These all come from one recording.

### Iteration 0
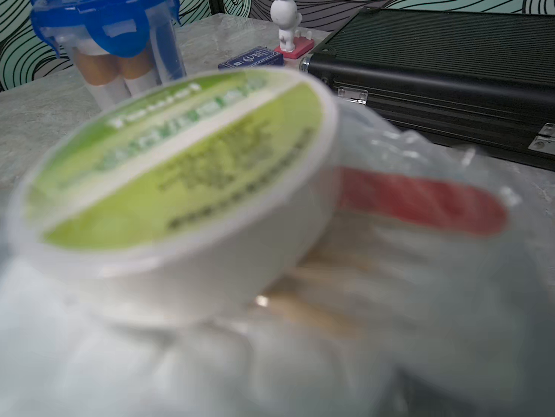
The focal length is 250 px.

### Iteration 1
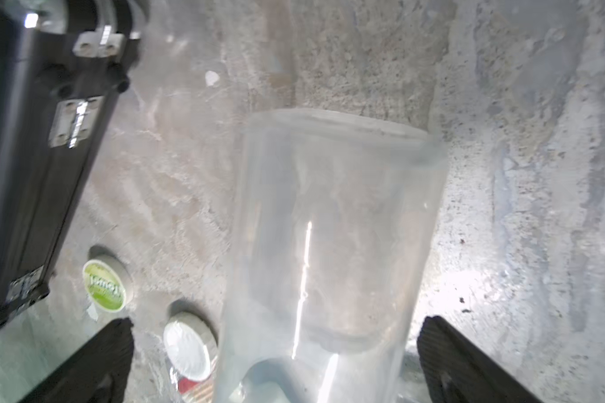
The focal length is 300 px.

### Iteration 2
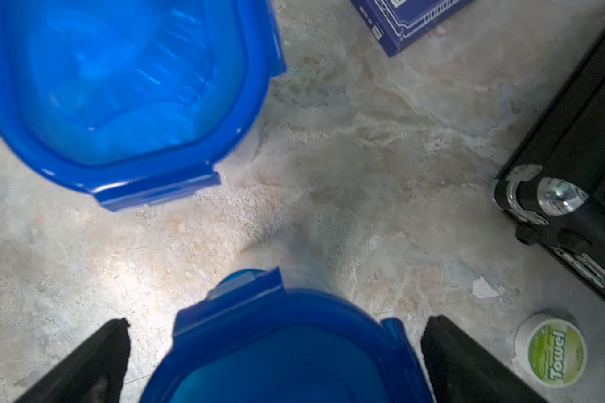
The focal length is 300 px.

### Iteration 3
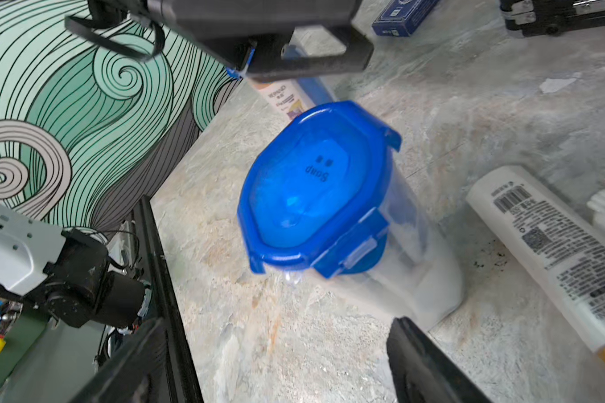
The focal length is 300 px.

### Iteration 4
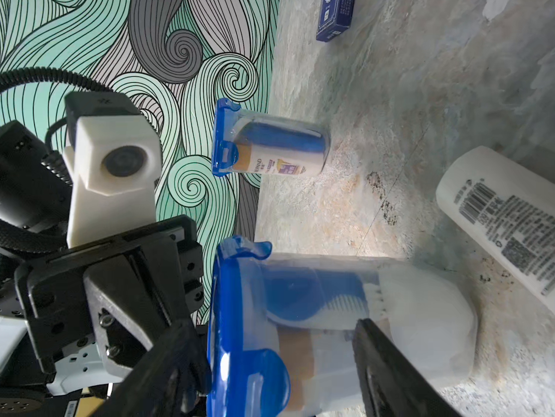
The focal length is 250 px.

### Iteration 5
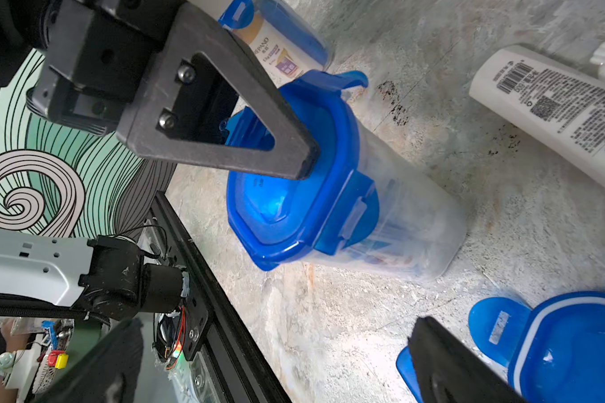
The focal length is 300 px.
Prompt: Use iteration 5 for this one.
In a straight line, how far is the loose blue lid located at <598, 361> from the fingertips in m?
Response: about 0.167 m

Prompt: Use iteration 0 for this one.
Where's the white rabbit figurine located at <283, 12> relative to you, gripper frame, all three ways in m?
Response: right by 0.022 m; up by 0.142 m; forward by 0.409 m

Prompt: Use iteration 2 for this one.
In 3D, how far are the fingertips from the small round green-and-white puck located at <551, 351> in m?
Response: about 0.252 m

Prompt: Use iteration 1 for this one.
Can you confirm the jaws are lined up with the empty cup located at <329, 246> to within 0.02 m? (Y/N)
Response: N

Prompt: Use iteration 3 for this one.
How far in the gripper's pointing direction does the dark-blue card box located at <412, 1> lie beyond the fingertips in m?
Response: about 0.372 m

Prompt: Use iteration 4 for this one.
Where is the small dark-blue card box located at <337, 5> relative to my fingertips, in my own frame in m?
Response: right by 0.081 m; up by 0.135 m; forward by 0.295 m

